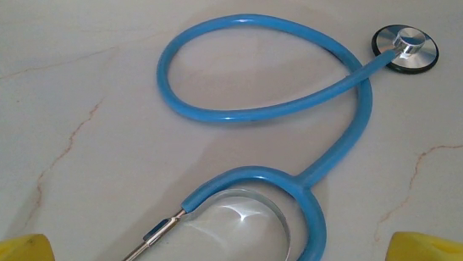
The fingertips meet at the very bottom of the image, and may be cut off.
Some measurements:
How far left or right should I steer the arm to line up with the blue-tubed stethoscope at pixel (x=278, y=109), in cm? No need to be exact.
4cm right
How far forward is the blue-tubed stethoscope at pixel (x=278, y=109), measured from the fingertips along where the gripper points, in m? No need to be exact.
approximately 0.12m
